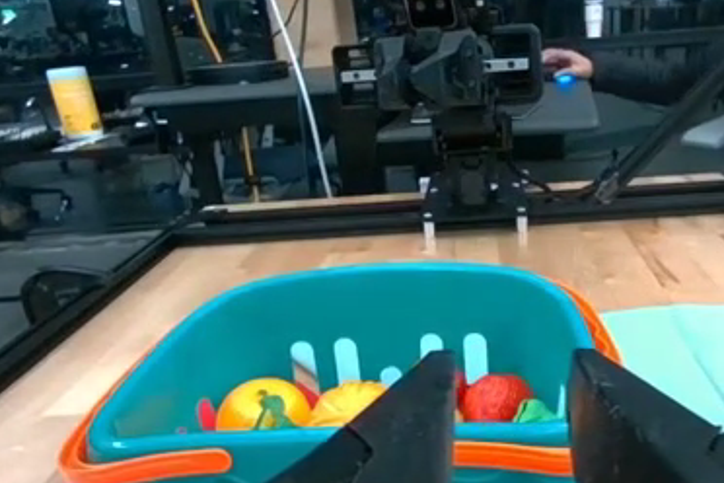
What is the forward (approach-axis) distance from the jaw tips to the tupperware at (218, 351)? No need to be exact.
23 cm

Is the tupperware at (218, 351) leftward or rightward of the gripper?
left

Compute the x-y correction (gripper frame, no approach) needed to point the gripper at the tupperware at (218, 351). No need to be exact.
left: 15 cm, down: 11 cm

